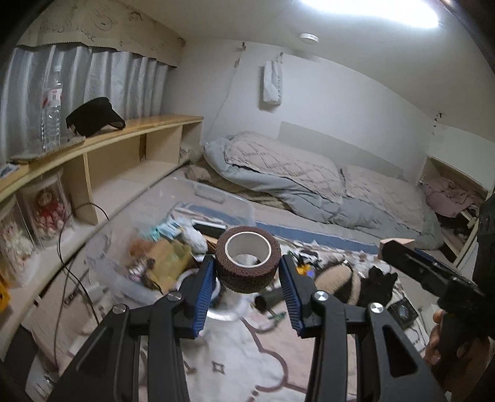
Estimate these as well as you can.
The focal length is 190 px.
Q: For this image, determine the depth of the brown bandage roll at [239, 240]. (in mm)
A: 132
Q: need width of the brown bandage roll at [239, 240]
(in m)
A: 0.039
